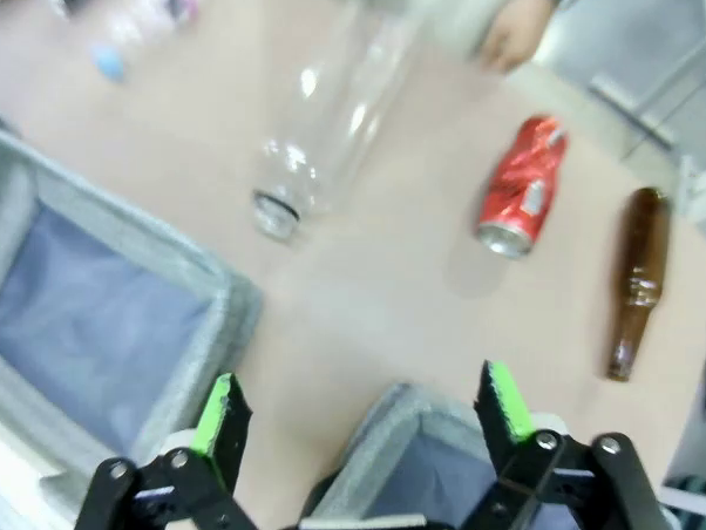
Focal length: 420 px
which is deeper the point at (15, 345) or the point at (567, 51)
A: the point at (567, 51)
B: the point at (15, 345)
A
The red can at (518, 187) from the point at (567, 51), distance?
A: 0.844 m
B: 1.682 m
C: 0.423 m
D: 3.355 m
B
Give me the range from the camera to the red can at (518, 187).
A: 0.161 m
B: 0.333 m
B
What's the depth of the point at (667, 226) in this frame?
A: 0.348 m
B: 0.659 m
C: 0.184 m
D: 0.097 m
A
What's the camera's distance to the point at (196, 171)?
A: 0.210 m
B: 0.365 m
B
How far from the camera would you say the point at (58, 238) is?
A: 0.334 m
B: 0.636 m
C: 0.175 m
D: 0.092 m
A
Give the 3D distance separating the point at (348, 243) and the point at (58, 238).
A: 0.272 m
B: 0.578 m
C: 1.228 m
D: 0.128 m
A
